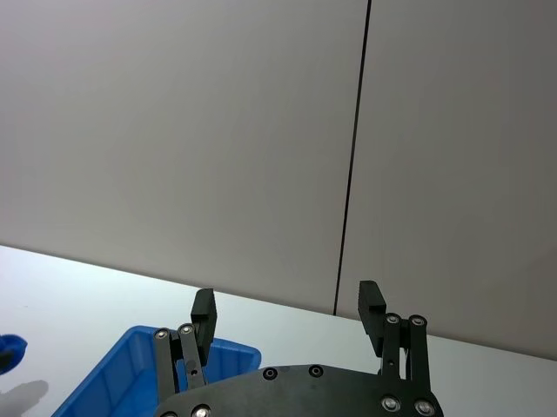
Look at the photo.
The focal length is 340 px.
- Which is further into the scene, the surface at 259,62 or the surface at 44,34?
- the surface at 44,34
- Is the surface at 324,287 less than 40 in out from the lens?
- yep
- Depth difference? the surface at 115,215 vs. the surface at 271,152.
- 5.5 in
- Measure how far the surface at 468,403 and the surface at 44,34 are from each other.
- 32.0 in
